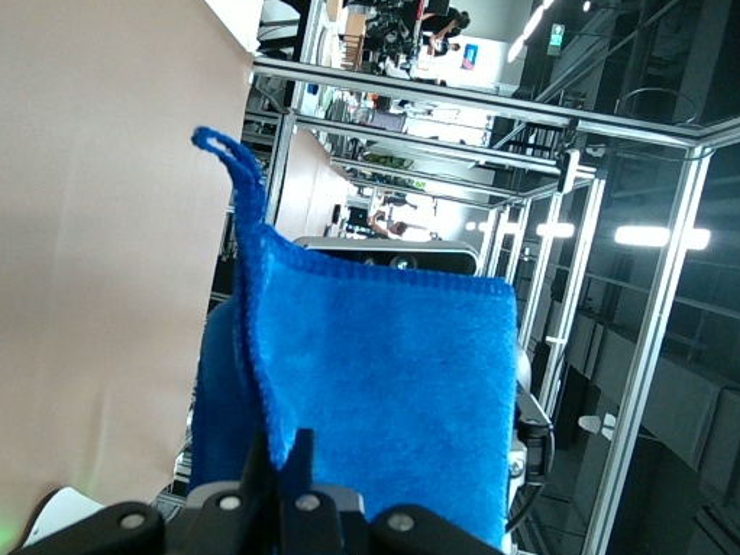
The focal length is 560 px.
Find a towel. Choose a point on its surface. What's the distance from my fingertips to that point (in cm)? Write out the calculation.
Where the fingertips would meet: pixel (282, 482), depth ≈ 16.4 cm
Towel: pixel (387, 381), depth ≈ 17.8 cm
Ahead = object depth - fingertip depth = 17.8 - 16.4 = 1.4 cm
Right of the fingertips ≈ 3.3 cm
Down from the fingertips ≈ -2.7 cm
Distance = √(ahead² + right² + down²) = √(1.4² + 3.3² + (-2.7)²) = 4.5 cm
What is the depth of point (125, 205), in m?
0.954
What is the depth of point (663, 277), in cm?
119.3
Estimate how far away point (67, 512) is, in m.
0.962
